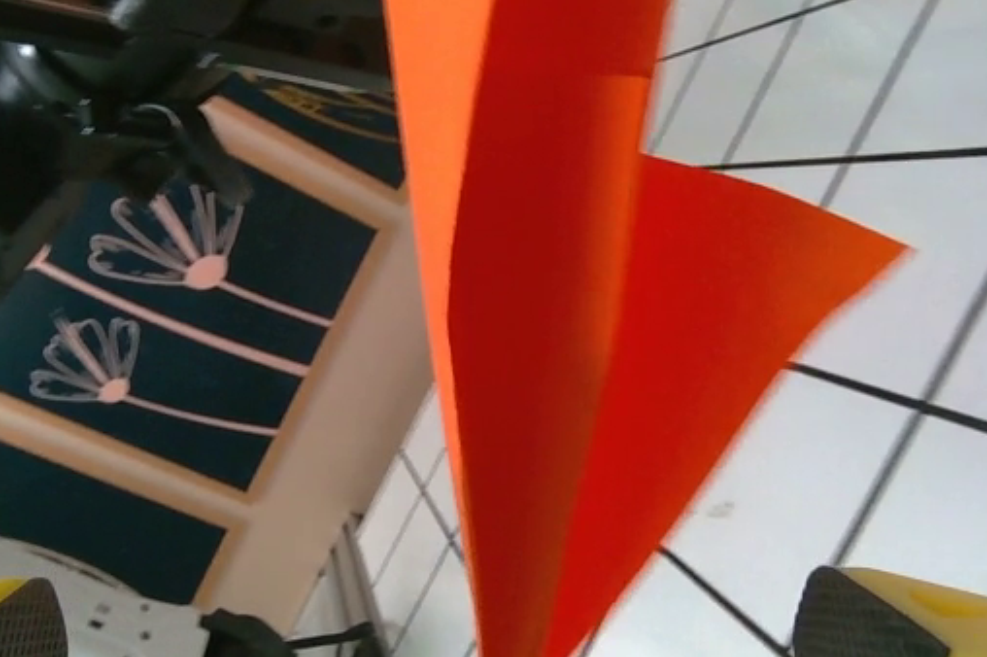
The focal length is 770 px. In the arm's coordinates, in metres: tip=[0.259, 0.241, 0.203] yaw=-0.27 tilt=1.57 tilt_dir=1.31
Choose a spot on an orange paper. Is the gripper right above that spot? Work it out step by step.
Orange paper: at (550, 346)
Going straight down, the gripper lands: below the picture
Gap right in the picture: about 0.037 m
Gap up in the picture: about 0.003 m
Picture right, in the arm's axes = (cos(yaw), sin(yaw)) = (cos(-0.27), sin(-0.27)) = (0.964, -0.267)
Picture up, in the arm's axes = (-sin(yaw), cos(yaw)) = (0.267, 0.964)
Move = gap right * picture right + gap up * picture up = 0.037 * (0.964, -0.267) + 0.003 * (0.267, 0.964) = (0.036, -0.007) m
New position = tip + move = (0.259, 0.241) + (0.036, -0.007) = (0.295, 0.234) m
Distance to move = sqrt(0.036^2 + (-0.007)^2) = 0.037 m
Lined up (within 0.02 m)? 0.037 >= 0.02, so no
